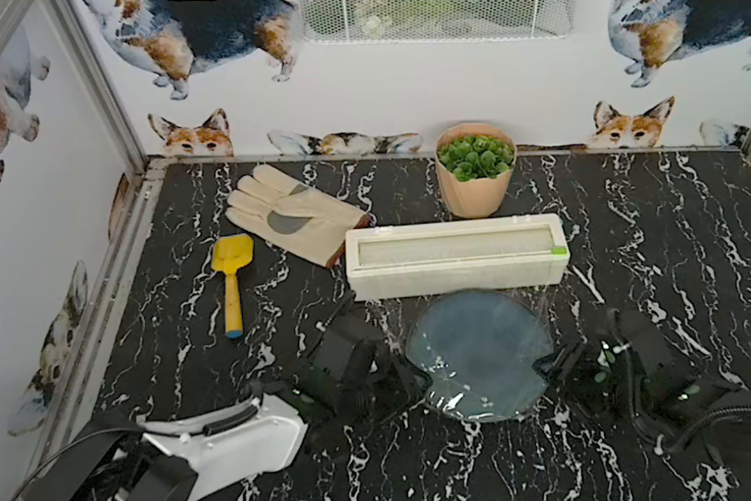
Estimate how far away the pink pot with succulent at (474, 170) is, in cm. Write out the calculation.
Edges: (436, 170), (513, 170)
Actual size ≈ 12.4 cm
Size in pixels = 513 − 436 = 77 px
Focal length ≈ 650 px
Depth = focal length × actual size / size in pixels = 650 × 12.4 / 77 = 104.7 cm
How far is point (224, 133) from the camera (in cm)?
123.6
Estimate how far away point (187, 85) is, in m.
1.153
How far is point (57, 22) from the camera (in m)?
1.002
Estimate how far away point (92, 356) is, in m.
1.005
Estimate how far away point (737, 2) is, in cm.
104.8
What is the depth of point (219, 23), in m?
1.050
